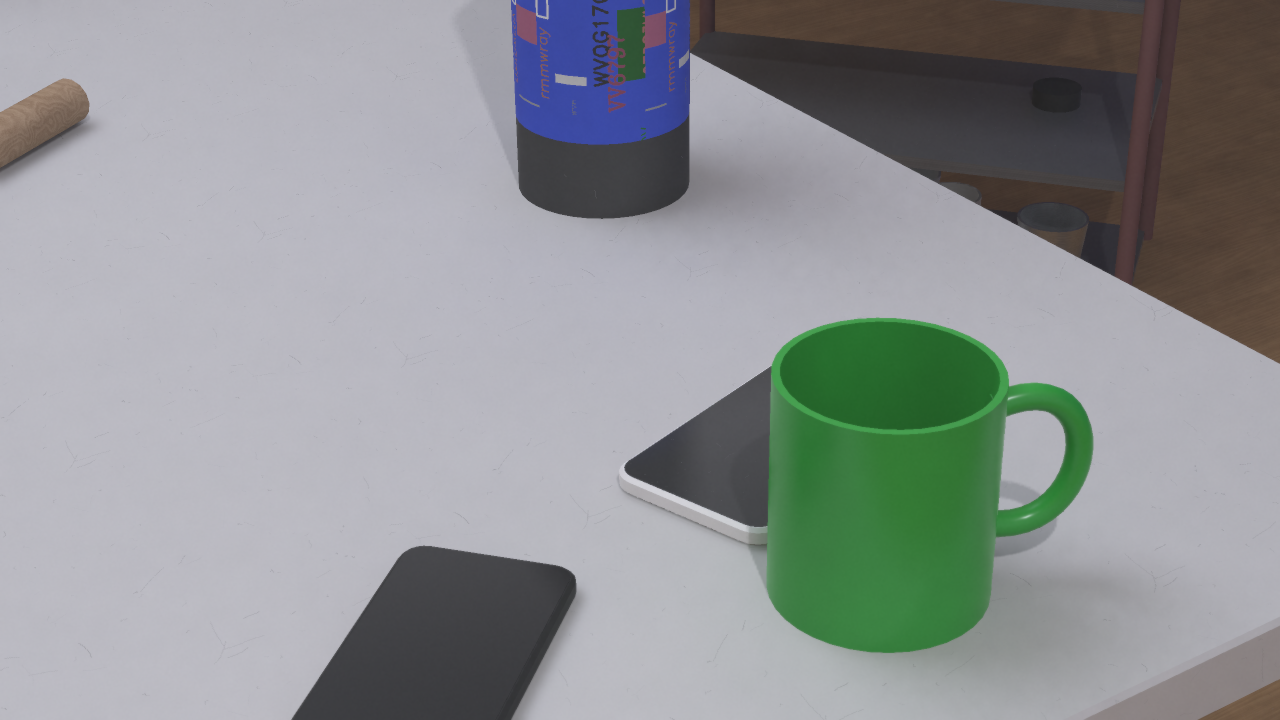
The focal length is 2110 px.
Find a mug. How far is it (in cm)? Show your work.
Pixel: (898, 498)
Edge pixels: (926, 648), (934, 324)
Span in the image = sqrt((934 - 926)^2 + (648 - 324)^2) = 324 px
Actual span: about 11.6 cm
Distance from the camera = focal length * actual span / span in the image = 2110 * 11.6 / 324 = 75.5 cm
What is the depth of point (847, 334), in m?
0.764
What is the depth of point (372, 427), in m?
0.875
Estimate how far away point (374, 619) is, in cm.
74.4
